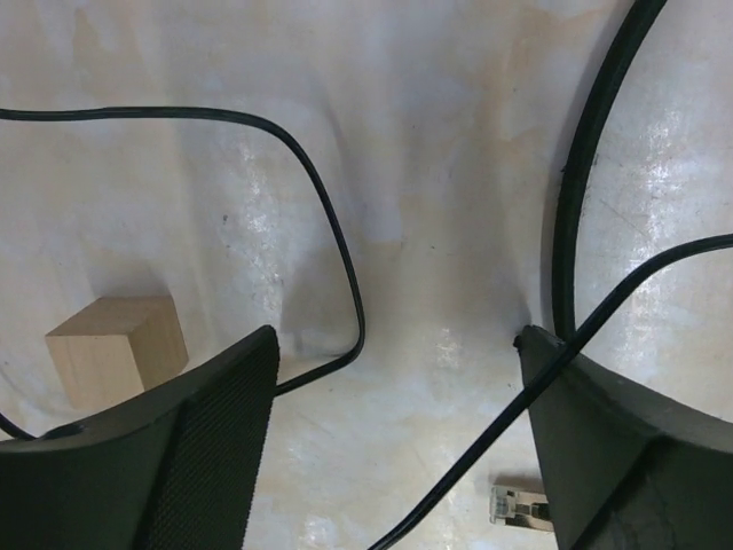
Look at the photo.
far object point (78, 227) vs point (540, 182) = Point (78, 227)
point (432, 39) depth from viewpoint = 120mm
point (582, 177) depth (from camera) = 123mm
